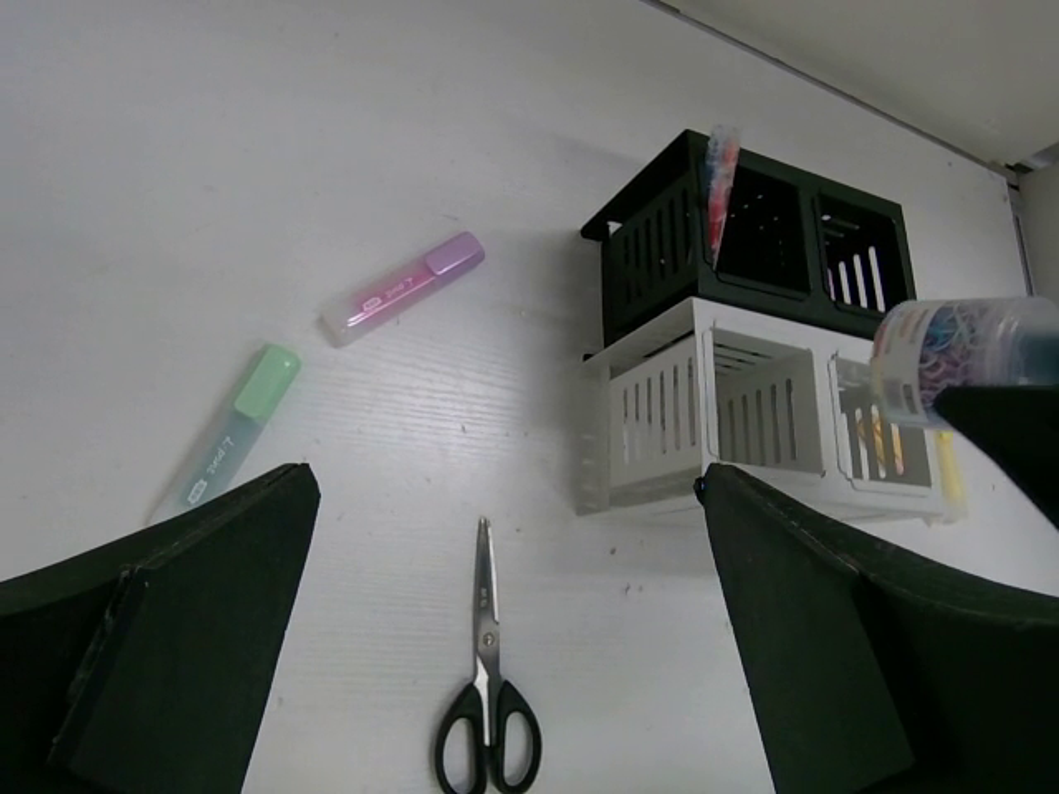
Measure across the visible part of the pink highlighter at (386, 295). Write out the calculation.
Actual span ≈ 11.6 cm
Endpoints: (326, 331), (477, 242)
Span in the image = √((477 - 326)² + (331 - 242)²) = 175 px
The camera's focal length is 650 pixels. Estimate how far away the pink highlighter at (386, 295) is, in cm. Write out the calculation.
Distance = focal length · actual span / span in the image = 650 · 11.6 / 175 = 43.1 cm
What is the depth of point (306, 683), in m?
0.340
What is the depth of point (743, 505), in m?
0.124
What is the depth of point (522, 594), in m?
0.402
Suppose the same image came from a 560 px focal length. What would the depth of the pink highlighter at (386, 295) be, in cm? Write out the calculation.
Distance = focal length · actual span / span in the image = 560 · 11.6 / 175 = 37.1 cm
